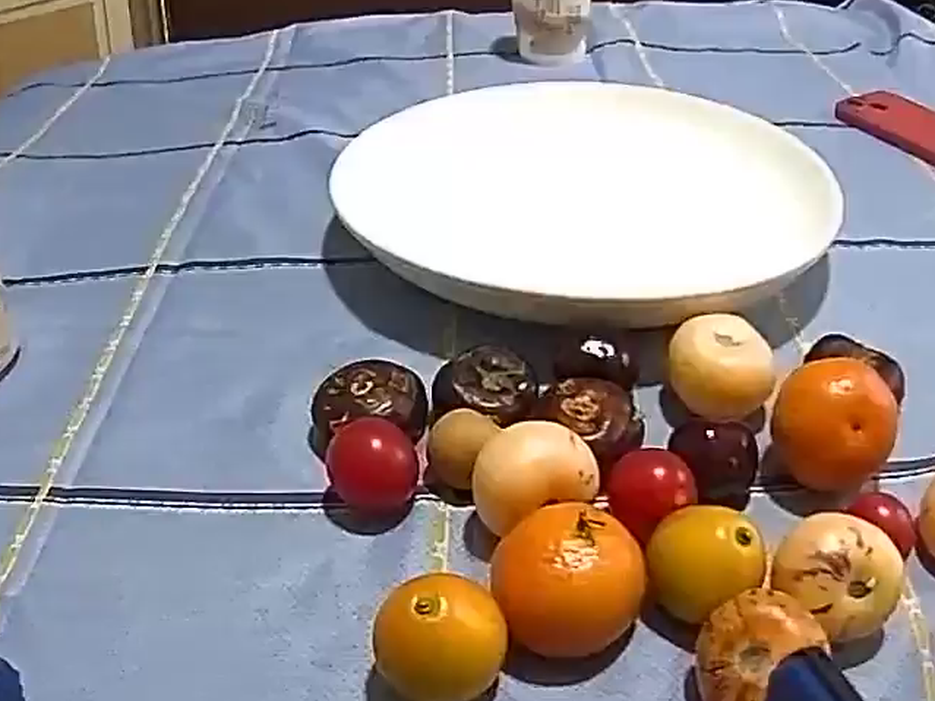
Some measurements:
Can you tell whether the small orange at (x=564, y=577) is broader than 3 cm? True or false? True
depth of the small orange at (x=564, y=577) About 24.5 cm
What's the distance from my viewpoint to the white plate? About 45.6 cm
